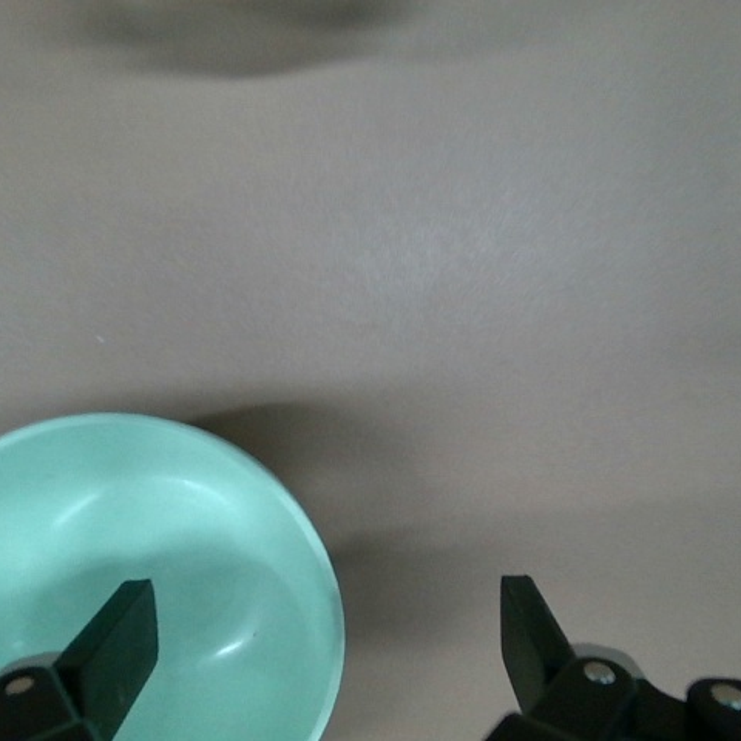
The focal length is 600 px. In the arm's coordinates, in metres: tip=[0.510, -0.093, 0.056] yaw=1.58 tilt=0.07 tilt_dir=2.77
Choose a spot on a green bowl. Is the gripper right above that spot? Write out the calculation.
Green bowl: at (67, 508)
Where the gripper would land: (331, 552)
Gap right in the picture ~ -0.091 m
Gap up in the picture ~ 0.012 m
Picture right, in the arm's axes = (cos(yaw), sin(yaw)) = (cos(1.58), sin(1.58)) = (-0.009, 1.000)
Picture up, in the arm's axes = (-sin(yaw), cos(yaw)) = (-1.000, -0.009)
Move = gap right * picture right + gap up * picture up = -0.091 * (-0.009, 1.000) + 0.012 * (-1.000, -0.009) = (-0.011, -0.091) m
Goal = tip + move = (0.510, -0.093) + (-0.011, -0.091) = (0.499, -0.184) m
Distance to move = sqrt((-0.011)**2 + (-0.091)**2) = 0.092 m
Lined up (within 0.02 m)? 0.092 >= 0.02, so no
